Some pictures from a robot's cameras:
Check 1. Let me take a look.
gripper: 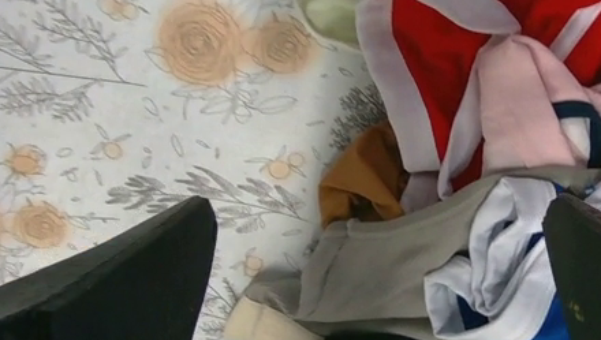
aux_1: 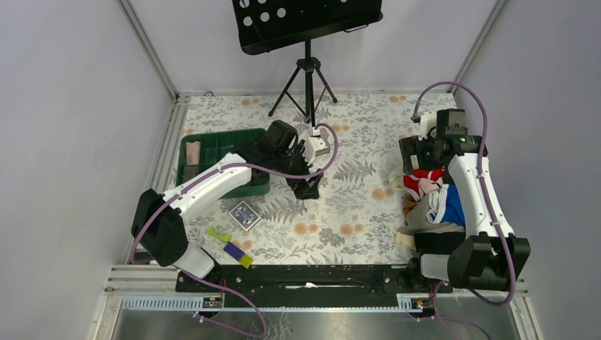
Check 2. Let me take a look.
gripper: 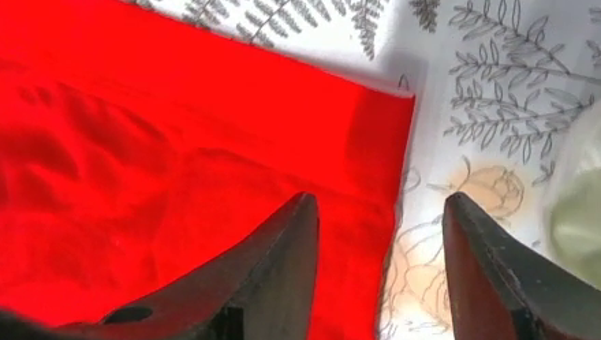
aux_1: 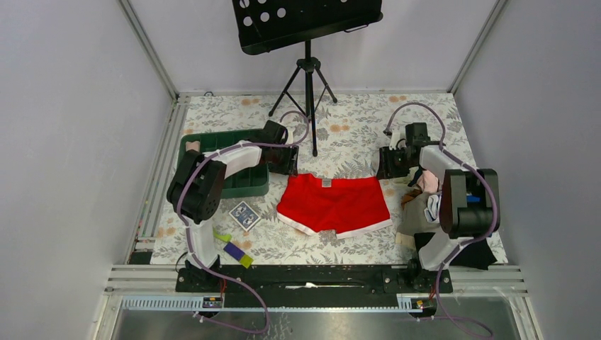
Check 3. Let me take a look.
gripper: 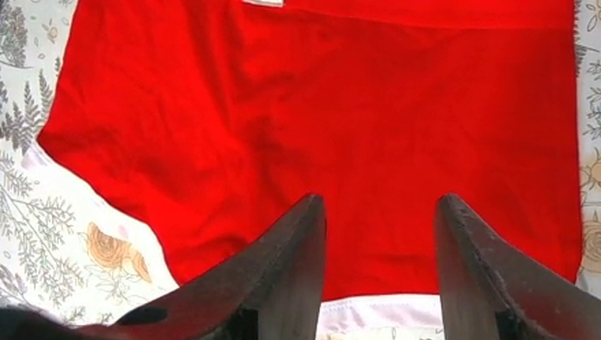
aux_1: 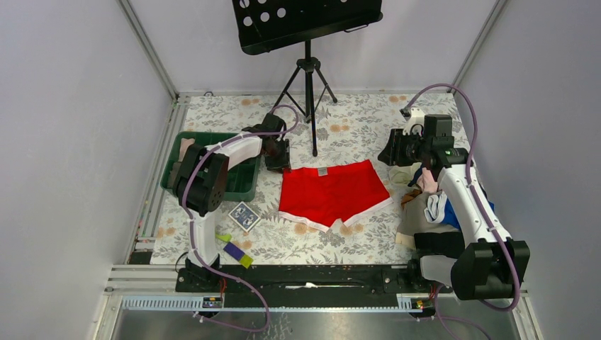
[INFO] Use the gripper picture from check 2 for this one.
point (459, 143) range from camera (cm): 16.3
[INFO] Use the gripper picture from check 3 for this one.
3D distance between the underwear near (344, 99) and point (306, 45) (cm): 4.1
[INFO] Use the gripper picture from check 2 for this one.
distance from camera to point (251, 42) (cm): 17.9
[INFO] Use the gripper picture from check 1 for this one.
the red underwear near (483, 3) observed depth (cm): 25.9
